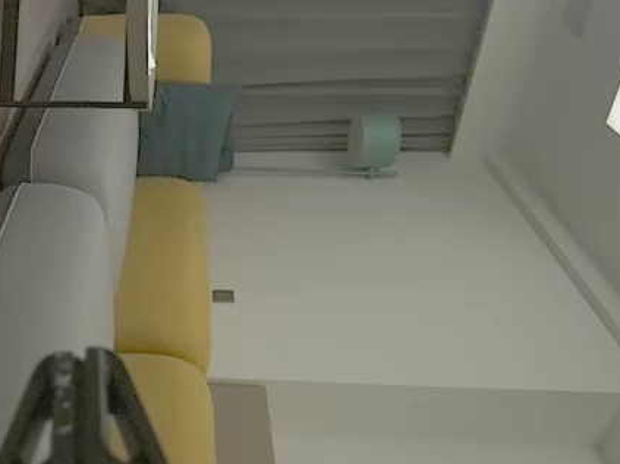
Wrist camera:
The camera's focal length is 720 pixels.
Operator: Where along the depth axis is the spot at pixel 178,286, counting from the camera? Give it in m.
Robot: 2.52 metres
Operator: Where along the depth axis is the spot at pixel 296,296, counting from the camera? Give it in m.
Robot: 3.23 metres
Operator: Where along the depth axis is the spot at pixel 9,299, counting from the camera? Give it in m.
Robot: 1.37 metres
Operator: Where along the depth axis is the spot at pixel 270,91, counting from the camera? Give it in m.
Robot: 4.45 metres
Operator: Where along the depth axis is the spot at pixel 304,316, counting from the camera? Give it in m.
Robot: 3.10 metres
